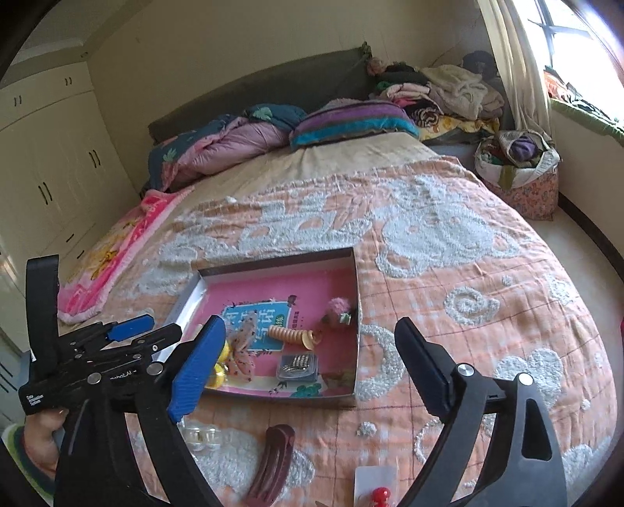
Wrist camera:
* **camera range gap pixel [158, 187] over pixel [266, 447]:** 101 cm
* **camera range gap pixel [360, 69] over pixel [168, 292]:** 100 cm
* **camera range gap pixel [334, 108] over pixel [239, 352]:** 77 cm
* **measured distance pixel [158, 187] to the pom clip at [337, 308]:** 141 cm
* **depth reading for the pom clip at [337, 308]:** 28 cm
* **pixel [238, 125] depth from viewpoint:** 121 cm
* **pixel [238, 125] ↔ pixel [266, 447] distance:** 146 cm
